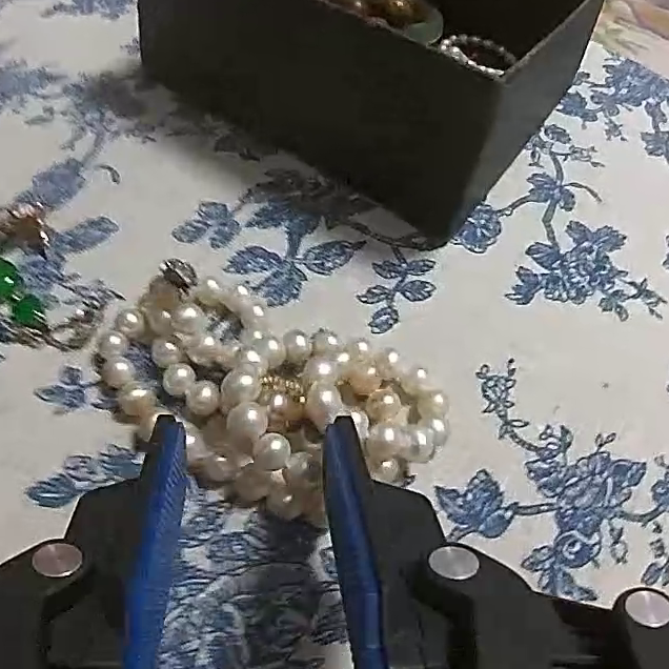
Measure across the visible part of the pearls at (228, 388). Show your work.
Actual size ~ 7.9 cm
Opposite edges: (101, 333), (413, 468)
Apparent size = sqrt((413 - 101)**2 + (468 - 333)**2) = 340 px
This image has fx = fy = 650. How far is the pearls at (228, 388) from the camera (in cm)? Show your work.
Depth = focal length * actual size / apparent size = 650 * 7.9 / 340 = 15.1 cm
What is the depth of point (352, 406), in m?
0.140
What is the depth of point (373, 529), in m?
0.080
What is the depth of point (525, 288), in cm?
17.4
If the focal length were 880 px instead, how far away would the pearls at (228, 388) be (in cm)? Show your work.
Depth = focal length * actual size / apparent size = 880 * 7.9 / 340 = 20.4 cm
